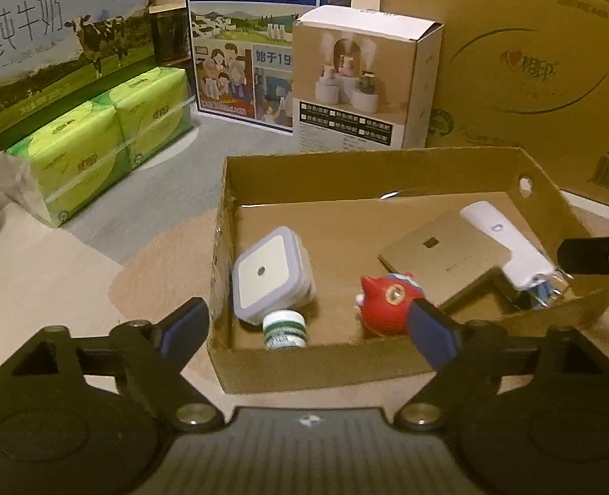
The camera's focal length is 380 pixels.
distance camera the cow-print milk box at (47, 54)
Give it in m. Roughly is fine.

0.33 m

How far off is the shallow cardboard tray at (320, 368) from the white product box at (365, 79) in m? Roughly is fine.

0.27 m

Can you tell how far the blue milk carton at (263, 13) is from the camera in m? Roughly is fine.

0.42 m

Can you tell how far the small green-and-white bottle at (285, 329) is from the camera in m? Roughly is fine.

0.26 m

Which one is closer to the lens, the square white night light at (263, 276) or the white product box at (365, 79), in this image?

The square white night light

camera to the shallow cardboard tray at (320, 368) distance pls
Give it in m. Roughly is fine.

0.24 m

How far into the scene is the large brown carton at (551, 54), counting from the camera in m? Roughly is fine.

0.34 m

